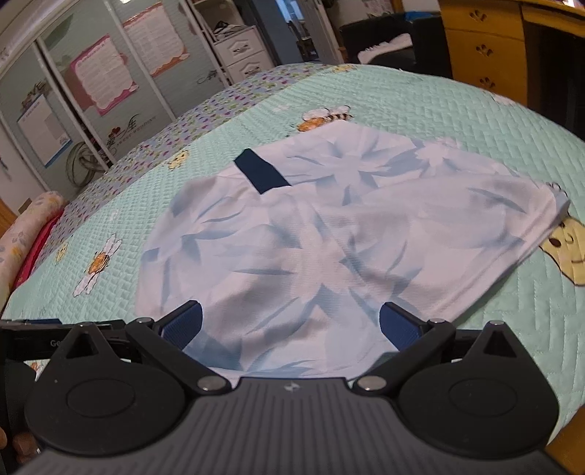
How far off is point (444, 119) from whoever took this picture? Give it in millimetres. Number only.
351

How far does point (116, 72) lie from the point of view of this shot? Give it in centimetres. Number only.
161.5

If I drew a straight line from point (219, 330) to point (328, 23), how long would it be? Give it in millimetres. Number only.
2583

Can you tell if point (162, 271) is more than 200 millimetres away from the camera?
Yes

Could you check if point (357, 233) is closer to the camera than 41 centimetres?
Yes

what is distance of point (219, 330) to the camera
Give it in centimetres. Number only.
23.7

